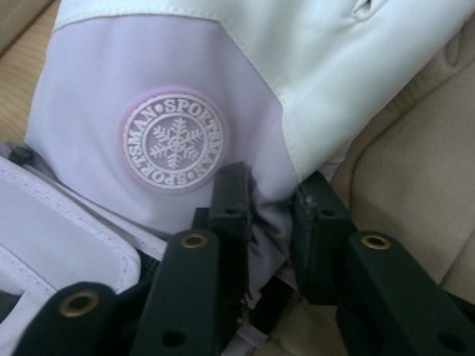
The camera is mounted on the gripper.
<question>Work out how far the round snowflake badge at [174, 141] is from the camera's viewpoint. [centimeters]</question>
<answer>8.9</answer>
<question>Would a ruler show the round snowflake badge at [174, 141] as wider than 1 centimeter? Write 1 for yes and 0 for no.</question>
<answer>1</answer>
